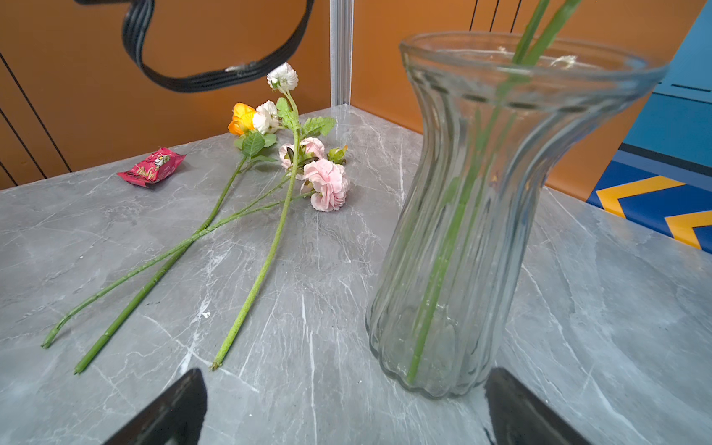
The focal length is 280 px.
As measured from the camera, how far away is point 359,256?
0.332 meters

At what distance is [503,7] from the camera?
46.8cm

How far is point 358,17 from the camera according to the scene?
681 millimetres

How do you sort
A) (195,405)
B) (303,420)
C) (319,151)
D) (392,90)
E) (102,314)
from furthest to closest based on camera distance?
1. (392,90)
2. (319,151)
3. (102,314)
4. (303,420)
5. (195,405)

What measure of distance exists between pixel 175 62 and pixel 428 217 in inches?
24.03

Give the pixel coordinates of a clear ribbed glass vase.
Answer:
[476,221]

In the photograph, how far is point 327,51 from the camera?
737 millimetres

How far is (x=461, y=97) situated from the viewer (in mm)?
104

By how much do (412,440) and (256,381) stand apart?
12.3cm

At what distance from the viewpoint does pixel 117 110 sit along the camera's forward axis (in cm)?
50.3

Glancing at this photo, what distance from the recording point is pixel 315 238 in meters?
0.352

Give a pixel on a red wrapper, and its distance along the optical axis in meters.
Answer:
[152,168], 0.428 meters

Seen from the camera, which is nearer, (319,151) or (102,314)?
(102,314)

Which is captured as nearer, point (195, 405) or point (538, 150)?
point (195, 405)

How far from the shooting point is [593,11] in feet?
1.298

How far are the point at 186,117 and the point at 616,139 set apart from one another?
2.501ft

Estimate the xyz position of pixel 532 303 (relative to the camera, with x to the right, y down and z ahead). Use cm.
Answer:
(17.8, 7.7, 29.6)

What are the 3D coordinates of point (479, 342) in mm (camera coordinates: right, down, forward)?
(77, 71, 183)

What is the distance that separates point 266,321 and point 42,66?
1.765 feet
